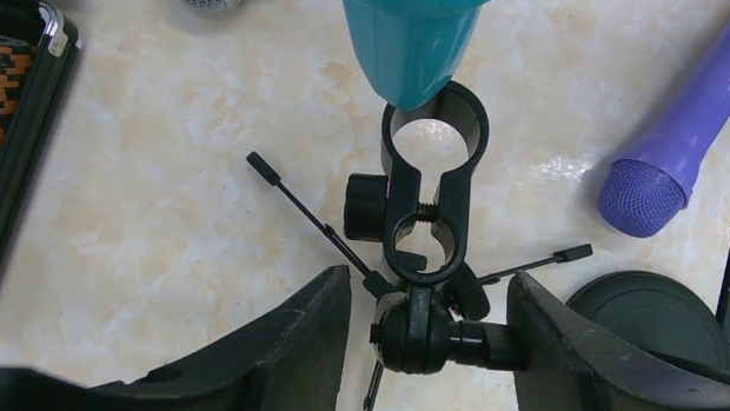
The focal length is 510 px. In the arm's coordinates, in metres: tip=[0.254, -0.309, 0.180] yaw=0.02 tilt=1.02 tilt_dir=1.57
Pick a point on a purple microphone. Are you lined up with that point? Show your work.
Purple microphone: pixel (645, 193)
Where the gripper would land if it went straight down: (423, 284)
Offset right in the image ≈ 0.129 m
Offset up in the image ≈ 0.052 m
Image right, in the arm's axes = (cos(yaw), sin(yaw)) = (cos(0.02), sin(0.02)) = (1.000, 0.020)
Image up, in the arm's axes = (-sin(yaw), cos(yaw)) = (-0.020, 1.000)
Move = offset right × image right + offset up × image up = 0.129 × (1.000, 0.020) + 0.052 × (-0.020, 1.000) = (0.128, 0.055) m
New position = tip + move = (0.254, -0.309) + (0.128, 0.055) = (0.382, -0.254) m
Length of the move = √(0.128² + 0.055²) = 0.139 m
Lined up (within 0.02 m)? 0.139 ≥ 0.02, so no
